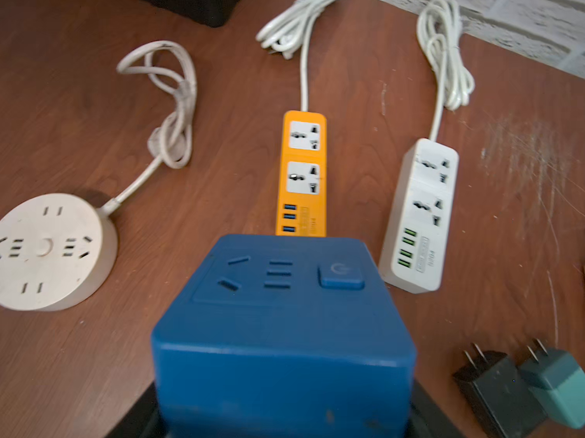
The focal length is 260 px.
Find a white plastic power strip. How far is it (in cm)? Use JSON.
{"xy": [418, 215], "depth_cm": 27.3}
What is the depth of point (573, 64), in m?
0.405
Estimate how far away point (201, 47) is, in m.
0.362
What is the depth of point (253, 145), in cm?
31.8
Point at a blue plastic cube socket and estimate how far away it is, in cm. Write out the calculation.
Pixel: (284, 345)
Endpoints: (151, 340), (412, 340)
Apparent span = 412 − 151 = 261 px
Real span ≈ 5.9 cm
Distance = focal length × real span ÷ apparent span = 260 × 5.9 ÷ 261 = 5.9 cm
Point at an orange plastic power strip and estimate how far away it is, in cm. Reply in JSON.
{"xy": [304, 170], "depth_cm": 28.0}
